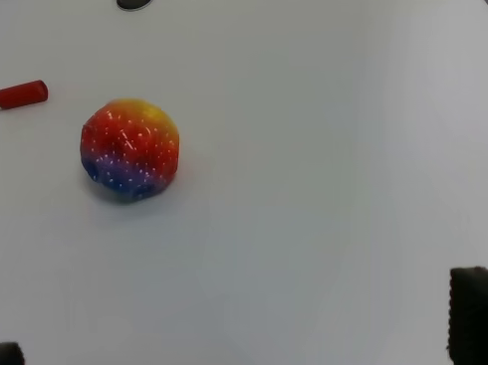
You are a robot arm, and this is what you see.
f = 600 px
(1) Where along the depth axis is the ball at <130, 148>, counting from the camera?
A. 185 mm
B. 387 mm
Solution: B
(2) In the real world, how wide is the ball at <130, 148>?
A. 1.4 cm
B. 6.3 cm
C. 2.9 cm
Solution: B
